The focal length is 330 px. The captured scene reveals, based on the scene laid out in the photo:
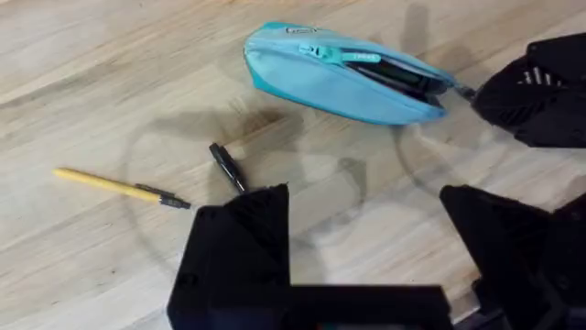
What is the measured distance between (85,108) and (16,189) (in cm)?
11.2

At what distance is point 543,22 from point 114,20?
0.56m

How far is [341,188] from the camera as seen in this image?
1.392ft

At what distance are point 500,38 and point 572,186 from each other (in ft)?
0.80

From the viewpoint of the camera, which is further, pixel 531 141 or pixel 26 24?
pixel 26 24

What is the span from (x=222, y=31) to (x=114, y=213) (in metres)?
0.24

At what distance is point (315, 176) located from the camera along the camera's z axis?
41.7 cm

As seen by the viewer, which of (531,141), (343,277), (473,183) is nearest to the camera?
(531,141)

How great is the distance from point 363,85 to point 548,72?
0.15 meters

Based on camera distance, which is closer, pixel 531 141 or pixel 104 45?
pixel 531 141

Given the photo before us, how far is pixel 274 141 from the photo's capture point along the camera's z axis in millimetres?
405

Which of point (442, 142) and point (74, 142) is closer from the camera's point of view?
point (74, 142)

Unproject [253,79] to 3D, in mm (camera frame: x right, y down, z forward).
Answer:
(-43, -104, 390)

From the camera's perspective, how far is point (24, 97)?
354mm

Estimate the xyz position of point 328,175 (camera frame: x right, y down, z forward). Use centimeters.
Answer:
(4.8, 0.9, 42.0)

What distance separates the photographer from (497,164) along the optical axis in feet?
1.52

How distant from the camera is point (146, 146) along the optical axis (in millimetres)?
379

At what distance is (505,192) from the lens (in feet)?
1.54

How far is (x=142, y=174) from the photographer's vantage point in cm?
37.9

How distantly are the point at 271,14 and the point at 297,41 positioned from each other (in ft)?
0.36

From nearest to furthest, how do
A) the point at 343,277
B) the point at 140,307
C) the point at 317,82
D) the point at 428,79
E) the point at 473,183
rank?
the point at 317,82 < the point at 428,79 < the point at 140,307 < the point at 343,277 < the point at 473,183

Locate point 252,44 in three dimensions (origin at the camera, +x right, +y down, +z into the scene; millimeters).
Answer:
(-40, -130, 349)

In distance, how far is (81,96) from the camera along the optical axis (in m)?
0.36
